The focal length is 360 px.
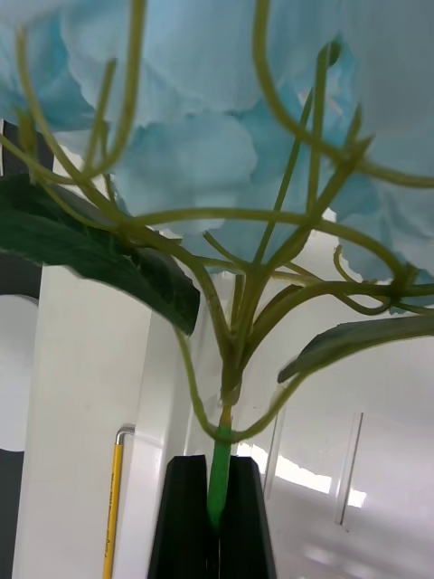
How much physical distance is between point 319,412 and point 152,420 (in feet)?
0.377

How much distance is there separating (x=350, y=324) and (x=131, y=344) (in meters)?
0.159

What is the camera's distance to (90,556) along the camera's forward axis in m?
0.289

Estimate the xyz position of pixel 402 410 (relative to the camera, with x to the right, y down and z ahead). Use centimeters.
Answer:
(11.4, 7.3, 21.4)

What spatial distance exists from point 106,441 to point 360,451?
0.190m

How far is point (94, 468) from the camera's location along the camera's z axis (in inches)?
11.30

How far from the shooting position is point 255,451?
24.1 centimetres

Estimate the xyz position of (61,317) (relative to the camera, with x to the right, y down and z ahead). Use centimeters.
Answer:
(-12.7, 2.3, 29.4)

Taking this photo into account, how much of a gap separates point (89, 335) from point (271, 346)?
5.82 inches

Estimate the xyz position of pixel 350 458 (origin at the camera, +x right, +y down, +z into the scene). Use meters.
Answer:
(0.086, 0.107, 0.223)

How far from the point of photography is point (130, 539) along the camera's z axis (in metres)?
0.179

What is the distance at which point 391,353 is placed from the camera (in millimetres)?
214

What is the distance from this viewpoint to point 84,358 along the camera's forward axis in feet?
0.944

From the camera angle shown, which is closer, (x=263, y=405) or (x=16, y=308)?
(x=263, y=405)

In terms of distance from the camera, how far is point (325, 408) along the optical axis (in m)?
0.227

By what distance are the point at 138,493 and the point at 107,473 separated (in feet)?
0.421

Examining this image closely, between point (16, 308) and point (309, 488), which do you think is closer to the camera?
point (309, 488)

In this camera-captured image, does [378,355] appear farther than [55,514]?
No

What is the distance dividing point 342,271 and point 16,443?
0.309 meters

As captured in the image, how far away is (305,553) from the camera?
8.97 inches

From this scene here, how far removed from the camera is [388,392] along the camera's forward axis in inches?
8.50
